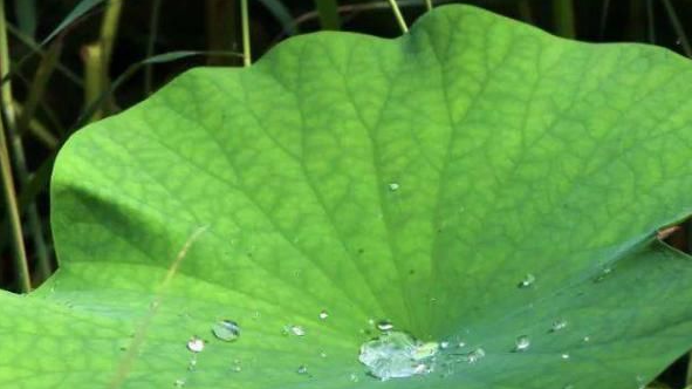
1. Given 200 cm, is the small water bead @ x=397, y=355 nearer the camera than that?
yes
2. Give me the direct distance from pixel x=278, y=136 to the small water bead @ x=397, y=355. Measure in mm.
175 mm
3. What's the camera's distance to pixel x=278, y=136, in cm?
125 cm
